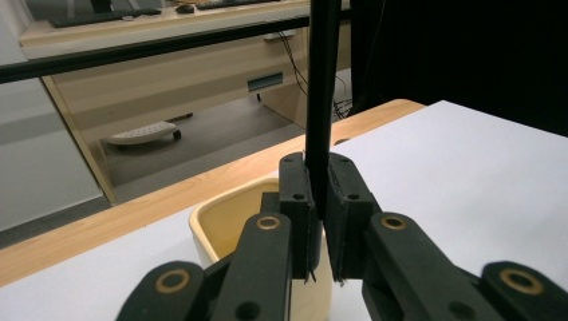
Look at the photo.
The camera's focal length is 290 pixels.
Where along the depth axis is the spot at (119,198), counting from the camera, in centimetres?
137.0
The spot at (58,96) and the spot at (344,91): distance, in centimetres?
152.0
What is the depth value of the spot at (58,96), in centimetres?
107.2
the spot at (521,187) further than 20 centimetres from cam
yes
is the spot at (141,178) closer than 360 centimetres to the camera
yes
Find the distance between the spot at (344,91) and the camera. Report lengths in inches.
75.3
